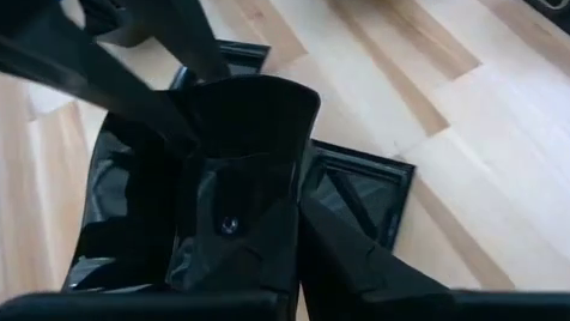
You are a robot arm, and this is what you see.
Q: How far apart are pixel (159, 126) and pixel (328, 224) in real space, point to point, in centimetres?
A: They're about 6.9 centimetres apart.
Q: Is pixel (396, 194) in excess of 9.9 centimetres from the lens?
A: Yep.
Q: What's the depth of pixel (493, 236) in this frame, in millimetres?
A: Approximately 209 millimetres.
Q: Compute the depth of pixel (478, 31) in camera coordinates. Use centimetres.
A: Its depth is about 26.4 centimetres.
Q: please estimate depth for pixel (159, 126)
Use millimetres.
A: The depth is 126 millimetres.
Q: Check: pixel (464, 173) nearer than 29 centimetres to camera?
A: Yep.
